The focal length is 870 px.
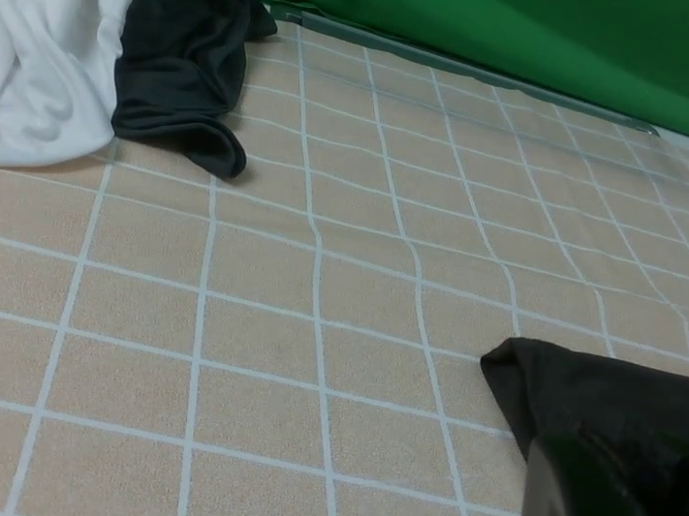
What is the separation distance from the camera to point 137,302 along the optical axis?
344 mm

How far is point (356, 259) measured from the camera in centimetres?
43.1

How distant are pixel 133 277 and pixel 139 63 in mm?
140

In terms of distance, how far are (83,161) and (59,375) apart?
0.128 metres

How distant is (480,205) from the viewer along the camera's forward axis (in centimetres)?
53.0

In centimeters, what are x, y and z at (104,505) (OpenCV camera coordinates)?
(-7.6, 7.8, 27.0)

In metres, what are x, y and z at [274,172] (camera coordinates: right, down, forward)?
(-0.037, -0.045, 0.459)

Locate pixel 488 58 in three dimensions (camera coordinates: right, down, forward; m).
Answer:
(0.103, -0.144, 0.647)

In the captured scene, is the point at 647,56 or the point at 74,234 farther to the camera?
the point at 647,56

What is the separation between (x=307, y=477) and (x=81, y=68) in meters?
0.222

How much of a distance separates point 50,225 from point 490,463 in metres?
0.203

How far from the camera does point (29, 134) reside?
1.246ft

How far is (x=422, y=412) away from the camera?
0.360 meters

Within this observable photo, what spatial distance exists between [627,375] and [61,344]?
0.252 meters

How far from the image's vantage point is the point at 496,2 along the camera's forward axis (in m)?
0.619

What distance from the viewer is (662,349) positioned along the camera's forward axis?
1.521 ft

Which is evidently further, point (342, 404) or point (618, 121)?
point (618, 121)

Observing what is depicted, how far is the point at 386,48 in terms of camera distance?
0.631m

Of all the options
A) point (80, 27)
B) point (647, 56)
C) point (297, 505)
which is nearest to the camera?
point (297, 505)

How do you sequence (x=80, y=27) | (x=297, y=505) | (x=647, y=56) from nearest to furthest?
(x=297, y=505) → (x=80, y=27) → (x=647, y=56)

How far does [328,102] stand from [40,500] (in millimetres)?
342

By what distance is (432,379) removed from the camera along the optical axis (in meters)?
0.380

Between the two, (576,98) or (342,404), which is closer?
(342,404)
